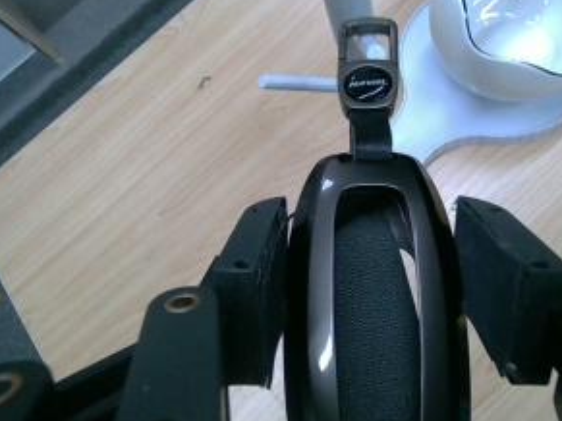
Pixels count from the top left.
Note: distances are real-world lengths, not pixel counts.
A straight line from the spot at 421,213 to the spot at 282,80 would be 0.14 m long.
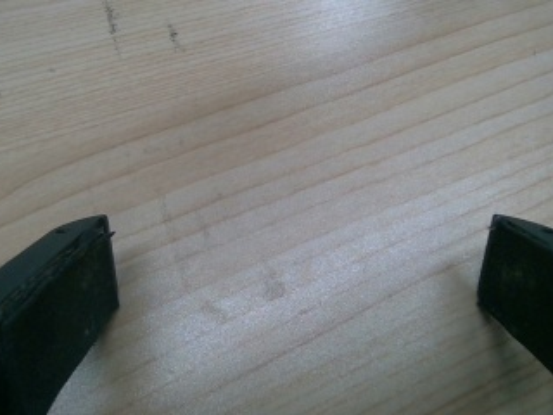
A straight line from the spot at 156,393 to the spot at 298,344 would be 0.03 m long.
